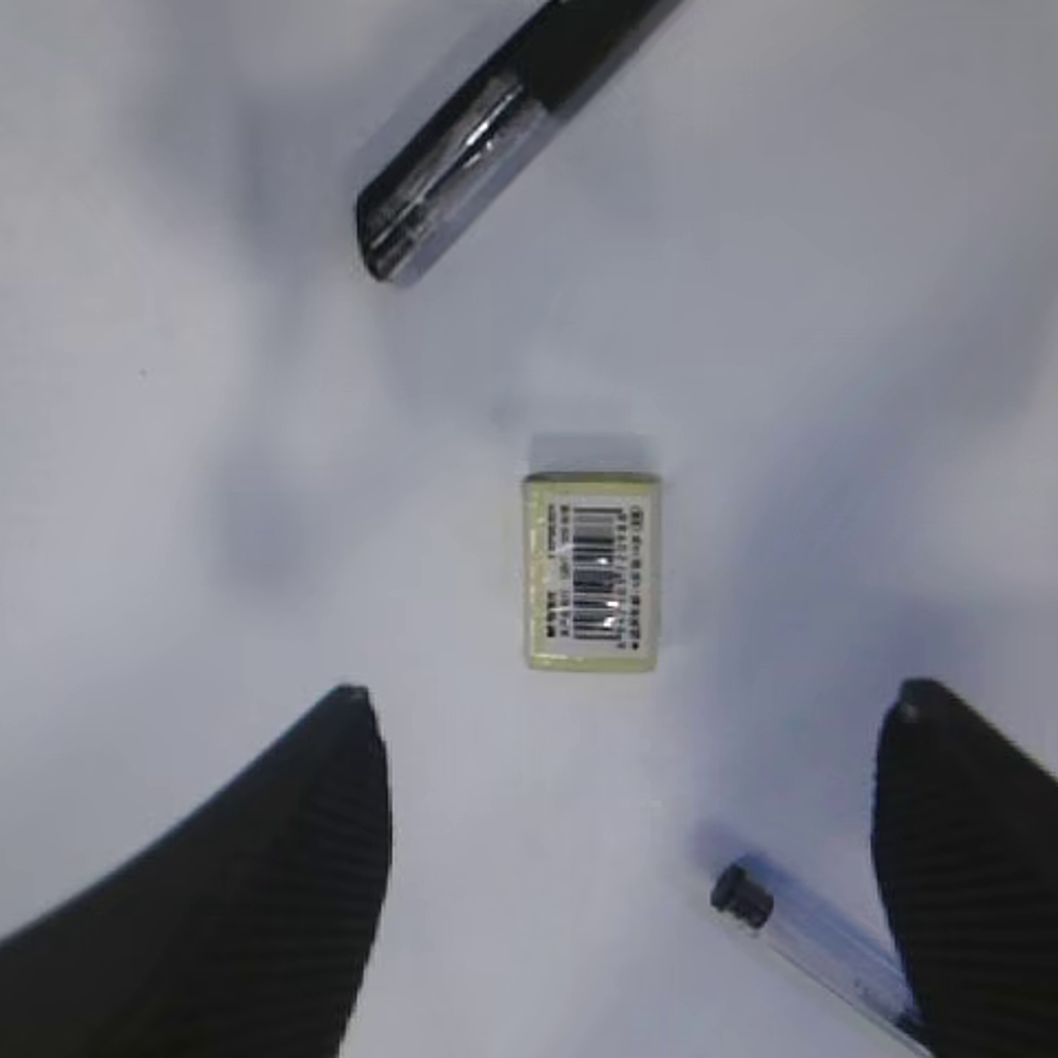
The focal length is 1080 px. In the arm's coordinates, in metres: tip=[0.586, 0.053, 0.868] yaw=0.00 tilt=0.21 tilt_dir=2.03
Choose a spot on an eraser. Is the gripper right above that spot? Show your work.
Eraser: at (591, 569)
Where the gripper would land: (652, 564)
Gap right in the image ≈ -0.010 m
Gap up in the image ≈ -0.001 m
Image right, in the arm's axes = (cos(yaw), sin(yaw)) = (cos(0.00), sin(0.00)) = (1.000, 0.000)
Image up, in the arm's axes = (-sin(yaw), cos(yaw)) = (0.000, 1.000)
Move = gap right × image right + gap up × image up = -0.010 × (1.000, 0.000) + (-0.001) × (0.000, 1.000) = (-0.010, -0.001) m
Target = tip + move = (0.586, 0.053) + (-0.010, -0.001) = (0.576, 0.052) m
Distance to move = √((-0.010)² + (-0.001)²) = 0.010 m
Lined up (within 0.02 m)? 0.010 < 0.02, so yes
